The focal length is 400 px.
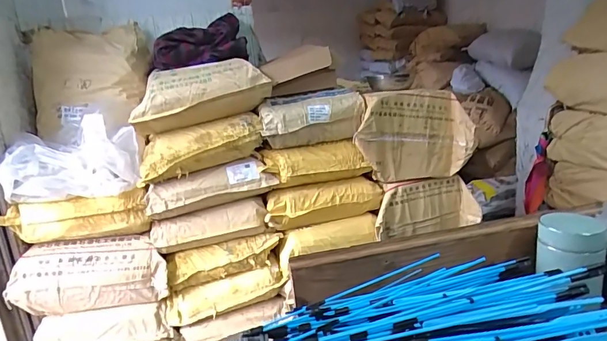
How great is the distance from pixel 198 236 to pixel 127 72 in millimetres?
624

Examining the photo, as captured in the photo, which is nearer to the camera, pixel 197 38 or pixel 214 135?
pixel 214 135

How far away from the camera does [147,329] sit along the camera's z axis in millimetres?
1332

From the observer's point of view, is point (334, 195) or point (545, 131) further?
point (545, 131)

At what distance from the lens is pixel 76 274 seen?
4.086 feet

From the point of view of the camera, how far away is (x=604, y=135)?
167.8 cm

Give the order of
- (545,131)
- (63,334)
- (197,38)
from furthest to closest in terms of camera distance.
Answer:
(545,131)
(197,38)
(63,334)

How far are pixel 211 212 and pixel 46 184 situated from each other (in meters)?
0.492

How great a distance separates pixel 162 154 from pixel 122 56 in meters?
0.466

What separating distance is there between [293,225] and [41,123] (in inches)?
36.70

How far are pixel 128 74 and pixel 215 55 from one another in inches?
12.25

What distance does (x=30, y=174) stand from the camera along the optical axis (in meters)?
1.181

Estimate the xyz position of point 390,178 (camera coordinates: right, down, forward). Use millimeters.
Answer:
(315, 28, 1438)

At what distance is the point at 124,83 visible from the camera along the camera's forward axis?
4.618ft

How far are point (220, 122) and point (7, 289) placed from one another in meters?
0.815

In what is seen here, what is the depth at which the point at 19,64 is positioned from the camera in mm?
1425

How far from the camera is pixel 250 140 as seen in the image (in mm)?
1324

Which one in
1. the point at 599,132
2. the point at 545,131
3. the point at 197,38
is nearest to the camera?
the point at 197,38

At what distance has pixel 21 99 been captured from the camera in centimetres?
142.3

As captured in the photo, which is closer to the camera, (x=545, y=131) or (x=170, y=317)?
(x=170, y=317)

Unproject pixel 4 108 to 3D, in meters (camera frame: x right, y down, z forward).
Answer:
(-0.975, -0.202, 1.299)

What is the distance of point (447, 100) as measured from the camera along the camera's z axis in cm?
140.7

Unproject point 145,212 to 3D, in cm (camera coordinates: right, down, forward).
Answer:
(-50.9, 13.4, 128.3)
